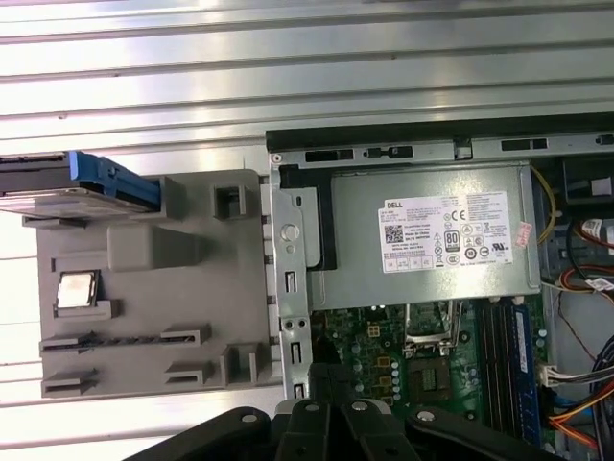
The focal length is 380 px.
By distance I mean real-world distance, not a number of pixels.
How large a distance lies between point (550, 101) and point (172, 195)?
0.39 meters

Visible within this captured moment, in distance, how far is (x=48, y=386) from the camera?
34.0cm

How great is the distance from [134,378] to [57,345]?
2.96 inches

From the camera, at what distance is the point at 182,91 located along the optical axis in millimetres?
381

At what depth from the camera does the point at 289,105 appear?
0.38 metres

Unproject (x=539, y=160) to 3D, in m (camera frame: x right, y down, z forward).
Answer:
(0.139, -0.045, 0.224)

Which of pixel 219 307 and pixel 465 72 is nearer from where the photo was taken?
pixel 219 307

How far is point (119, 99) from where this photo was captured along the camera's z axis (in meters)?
0.38

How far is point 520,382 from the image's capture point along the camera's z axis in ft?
1.14

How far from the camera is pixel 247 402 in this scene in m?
0.37

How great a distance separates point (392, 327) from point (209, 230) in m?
0.20

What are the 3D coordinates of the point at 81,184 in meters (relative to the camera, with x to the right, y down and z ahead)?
(-0.132, -0.030, 0.222)

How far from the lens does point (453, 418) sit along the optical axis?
109mm

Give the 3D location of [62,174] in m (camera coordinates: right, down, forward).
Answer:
(-0.142, -0.036, 0.221)

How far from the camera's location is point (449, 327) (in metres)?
0.35

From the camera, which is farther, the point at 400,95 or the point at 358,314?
the point at 400,95

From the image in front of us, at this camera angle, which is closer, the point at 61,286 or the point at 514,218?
the point at 514,218

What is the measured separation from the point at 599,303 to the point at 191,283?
0.41 metres

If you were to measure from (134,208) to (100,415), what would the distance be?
0.697ft

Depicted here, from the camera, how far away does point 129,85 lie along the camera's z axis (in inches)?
14.97

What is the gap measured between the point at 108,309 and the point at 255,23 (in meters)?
0.32

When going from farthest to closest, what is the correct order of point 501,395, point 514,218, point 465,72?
point 465,72 > point 501,395 > point 514,218

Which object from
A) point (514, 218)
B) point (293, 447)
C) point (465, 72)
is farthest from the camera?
point (465, 72)
